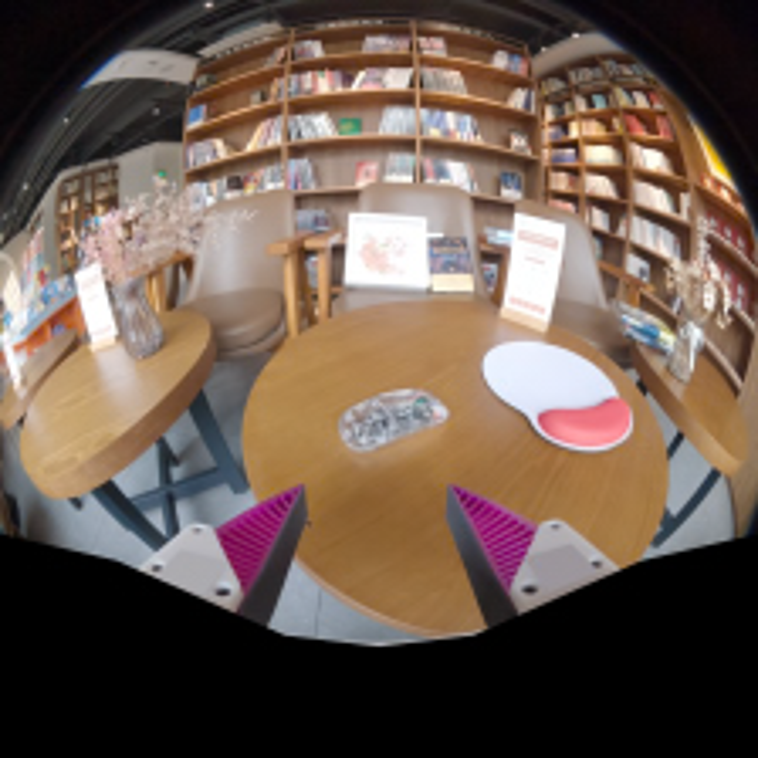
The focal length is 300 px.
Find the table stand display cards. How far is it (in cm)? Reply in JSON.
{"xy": [390, 248], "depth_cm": 100.1}
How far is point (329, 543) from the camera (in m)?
0.202
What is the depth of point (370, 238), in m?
0.996
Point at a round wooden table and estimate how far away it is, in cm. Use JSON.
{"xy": [407, 509], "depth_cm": 22.9}
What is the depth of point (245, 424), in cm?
31.1
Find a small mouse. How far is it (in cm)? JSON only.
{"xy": [390, 421], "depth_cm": 29.3}
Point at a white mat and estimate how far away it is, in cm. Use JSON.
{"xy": [553, 384], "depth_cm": 37.7}
